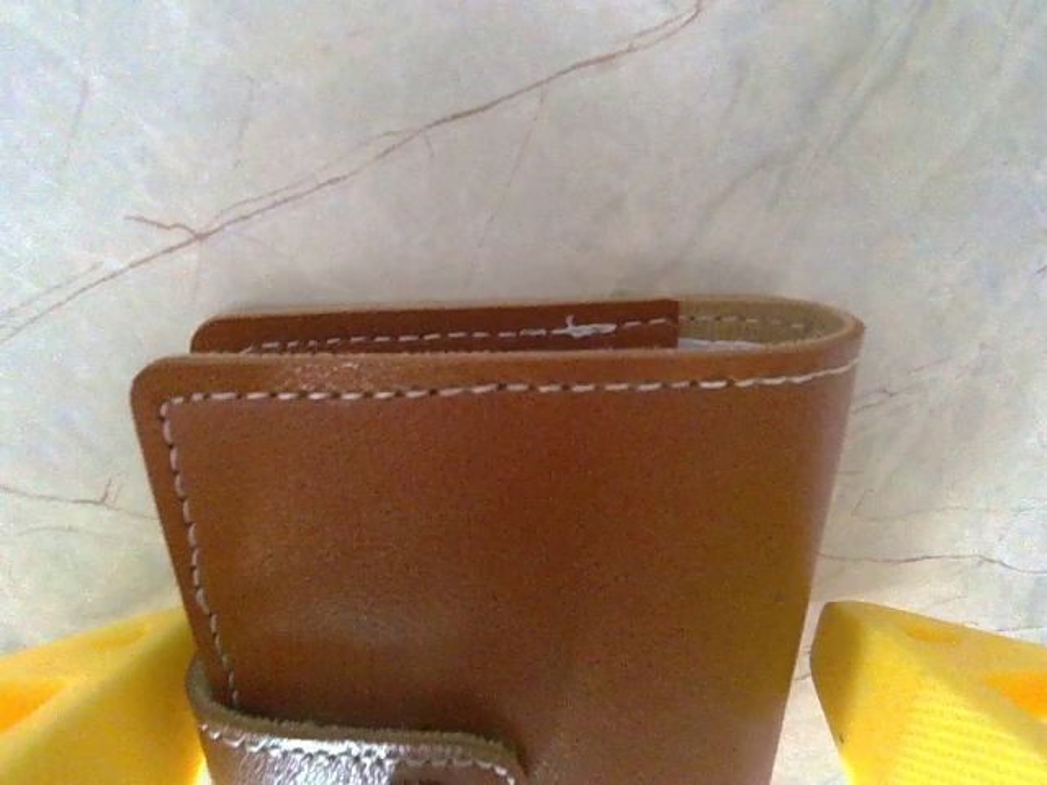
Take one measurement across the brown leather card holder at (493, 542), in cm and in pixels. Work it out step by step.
Physical span ≈ 7.0 cm
Edges: (166, 541), (818, 541)
Apparent span = 818 - 166 = 652 px
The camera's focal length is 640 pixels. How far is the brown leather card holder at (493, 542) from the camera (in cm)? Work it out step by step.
Depth = focal length · physical span / apparent span = 640 · 7.0 / 652 = 6.9 cm
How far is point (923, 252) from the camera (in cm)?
7.9
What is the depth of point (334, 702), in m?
0.072
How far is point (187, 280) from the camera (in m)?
0.074
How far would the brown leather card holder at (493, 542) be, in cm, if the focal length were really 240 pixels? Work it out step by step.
Depth = focal length · physical span / apparent span = 240 · 7.0 / 652 = 2.6 cm
